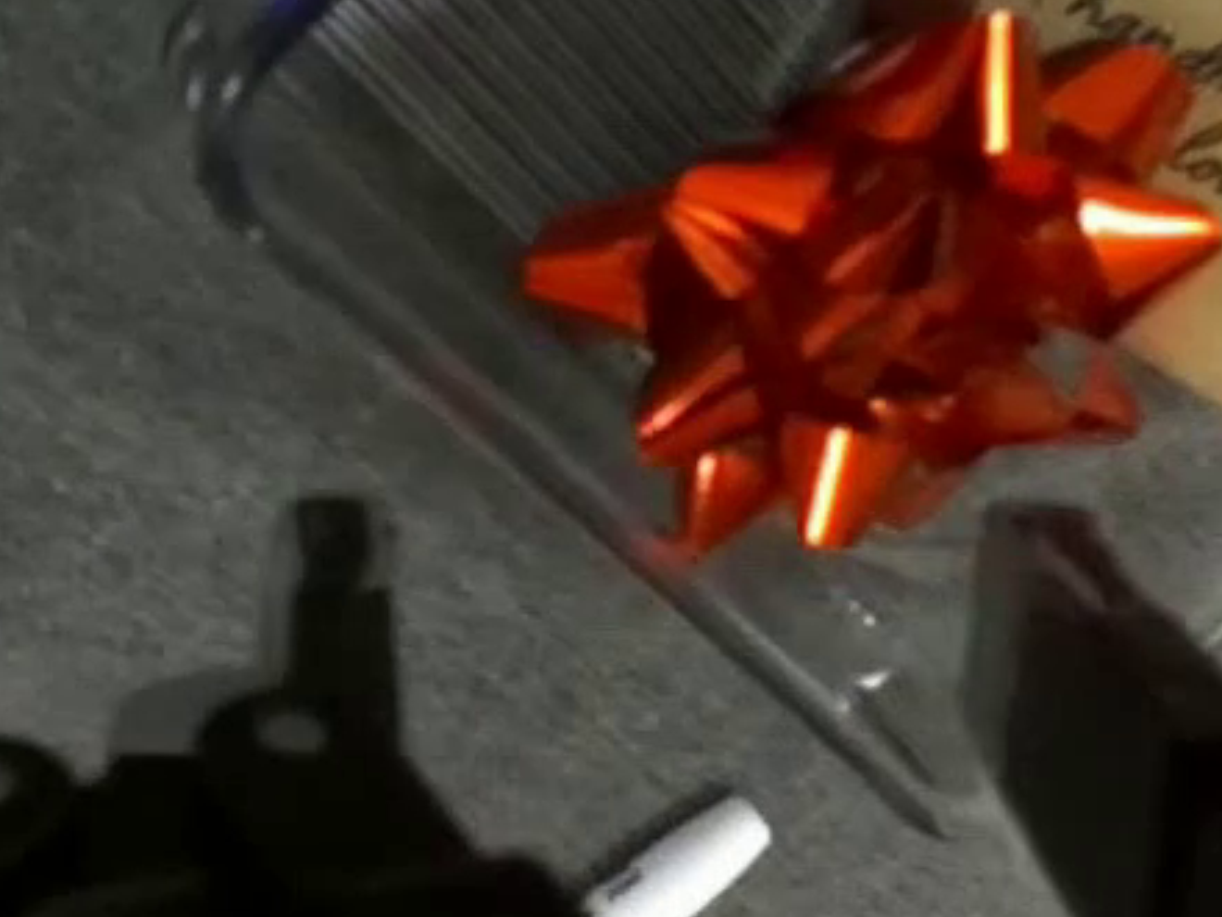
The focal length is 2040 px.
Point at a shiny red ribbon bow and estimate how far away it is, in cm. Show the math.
Location: (854, 265)
Endpoints: (636, 439), (1167, 148)
Size in the image = sqrt((1167 - 636)**2 + (439 - 148)**2) = 606 px
True size ~ 6.2 cm
Depth = focal length * true size / size in the image = 2040 * 6.2 / 606 = 20.9 cm
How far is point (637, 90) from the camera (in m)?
0.23
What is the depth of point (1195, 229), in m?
0.20
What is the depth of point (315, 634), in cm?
14.1
